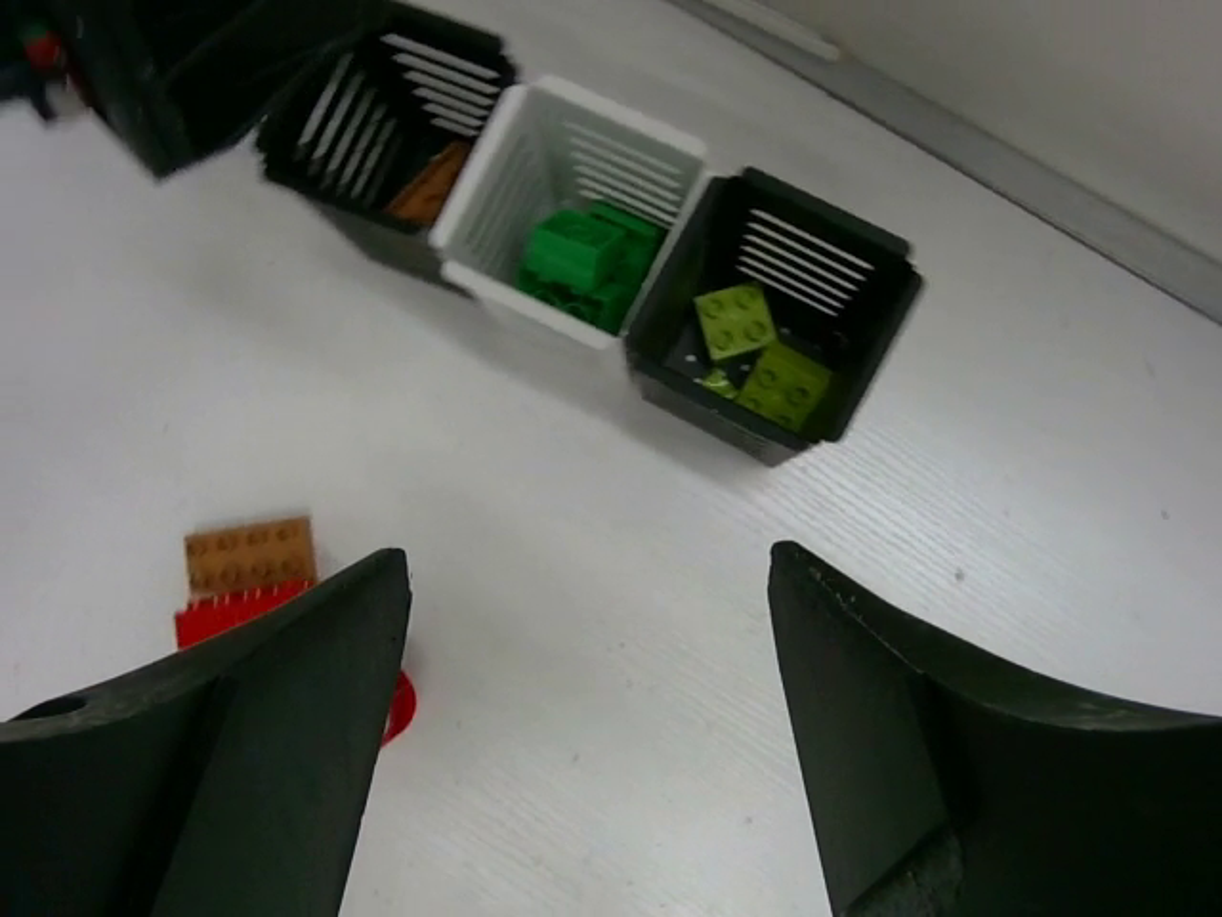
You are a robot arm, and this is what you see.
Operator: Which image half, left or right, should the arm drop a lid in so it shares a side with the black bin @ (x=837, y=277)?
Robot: right
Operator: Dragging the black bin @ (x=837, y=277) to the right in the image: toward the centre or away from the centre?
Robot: away from the centre
